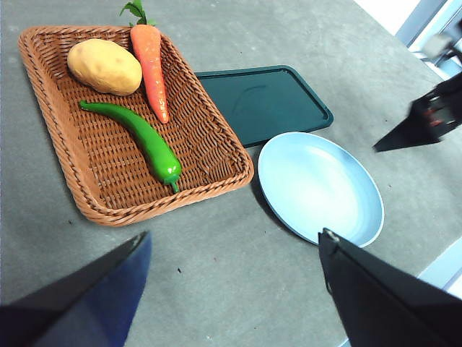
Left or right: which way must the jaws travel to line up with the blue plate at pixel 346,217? Right, that's it.
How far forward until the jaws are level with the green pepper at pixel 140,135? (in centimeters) Around 27.8 centimeters forward.
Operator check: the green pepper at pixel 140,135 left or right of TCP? That's left.
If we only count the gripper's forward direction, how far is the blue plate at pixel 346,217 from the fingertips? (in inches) The blue plate at pixel 346,217: 12.3 inches.
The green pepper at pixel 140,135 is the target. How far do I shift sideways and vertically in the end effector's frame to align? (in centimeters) Move 11.7 centimeters left and 2.5 centimeters down.
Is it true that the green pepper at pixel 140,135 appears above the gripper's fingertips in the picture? Yes.
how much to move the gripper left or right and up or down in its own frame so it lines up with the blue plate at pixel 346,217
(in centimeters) Shift 16.0 centimeters right and 15.5 centimeters down.
